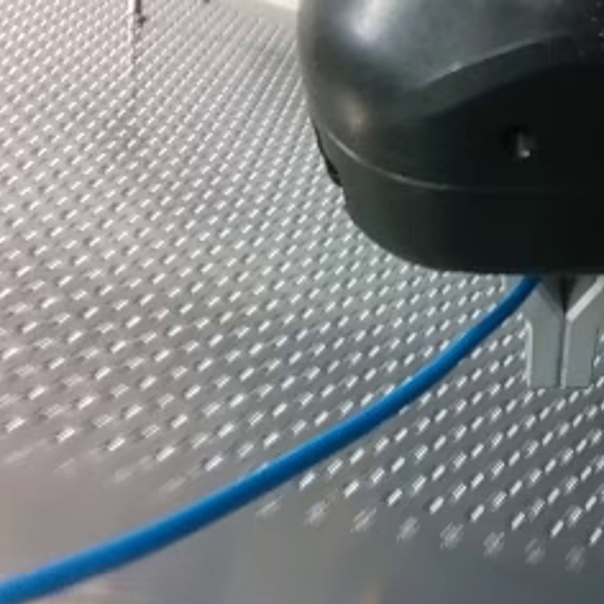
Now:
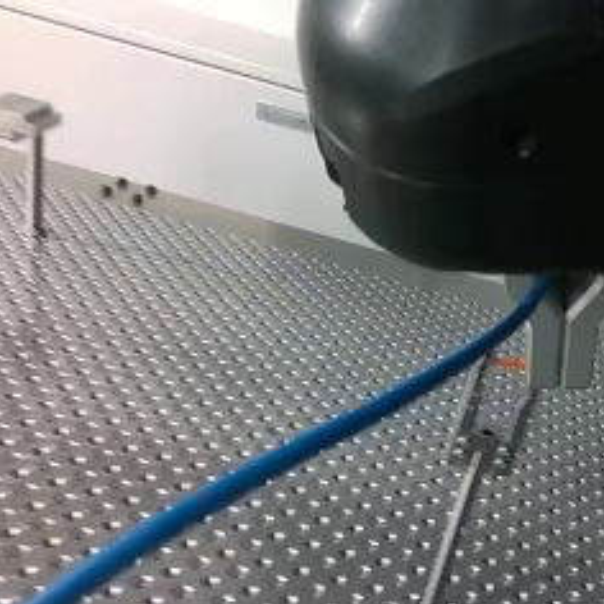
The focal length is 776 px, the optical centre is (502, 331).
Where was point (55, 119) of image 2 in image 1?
out of view
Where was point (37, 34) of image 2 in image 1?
out of view
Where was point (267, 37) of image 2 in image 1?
out of view
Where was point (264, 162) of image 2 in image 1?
out of view
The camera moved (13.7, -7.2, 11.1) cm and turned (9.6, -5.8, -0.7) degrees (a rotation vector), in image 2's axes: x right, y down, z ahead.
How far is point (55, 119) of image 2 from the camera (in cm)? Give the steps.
In image 1: out of view, so can't triangulate
Depth ~ 59.1 cm
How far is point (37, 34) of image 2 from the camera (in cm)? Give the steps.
In image 1: out of view, so can't triangulate
Depth ~ 114.4 cm
